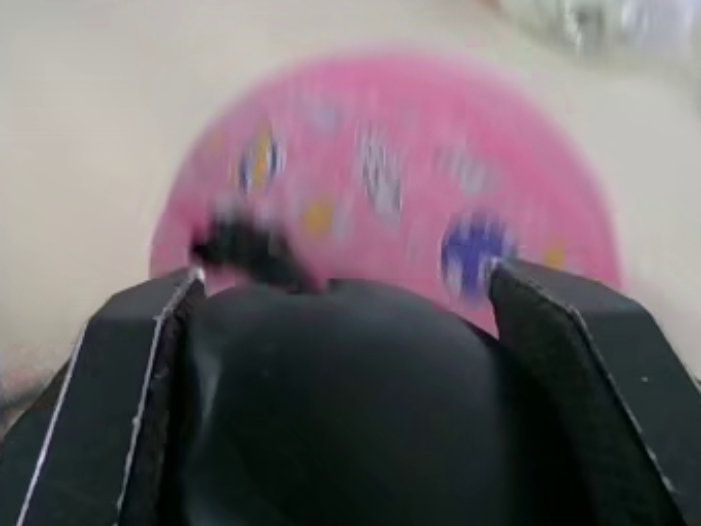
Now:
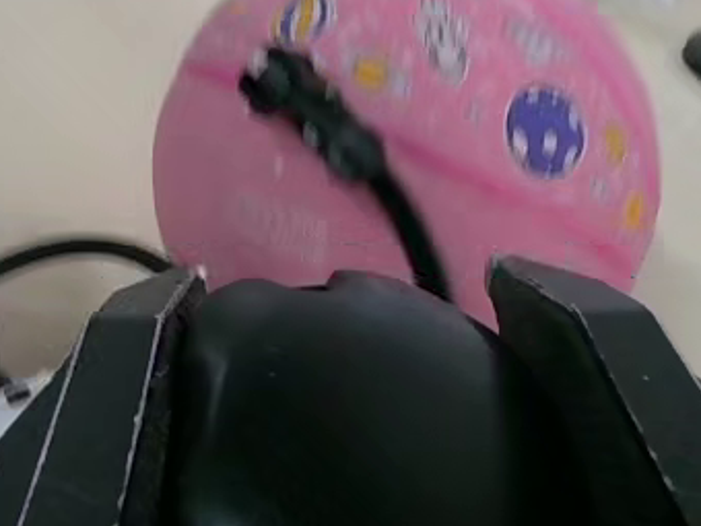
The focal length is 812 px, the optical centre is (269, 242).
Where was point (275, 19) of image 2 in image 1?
[234, 169]
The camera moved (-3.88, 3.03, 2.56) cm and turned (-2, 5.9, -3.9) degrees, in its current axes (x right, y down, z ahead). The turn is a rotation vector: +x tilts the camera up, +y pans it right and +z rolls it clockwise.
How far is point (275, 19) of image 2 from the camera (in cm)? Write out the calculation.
In image 1: (234, 169)
Lens distortion: small
With the camera's turn undone = (234, 169) rotated by (2, -5.9, 3.9) degrees = (155, 134)
Parallax in x = 155 − 275 = -120 px
Pixels from centre = 155 − 269 = -114 px
Depth = (focal length × move right − pixels from centre × move ahead) / parallax = (812 × (-3.88) − (-114) × 2.56) / (-120) = (-3150.56 − (-291.84)) / (-120) = -2858.72 / (-120) = 23.8 cm
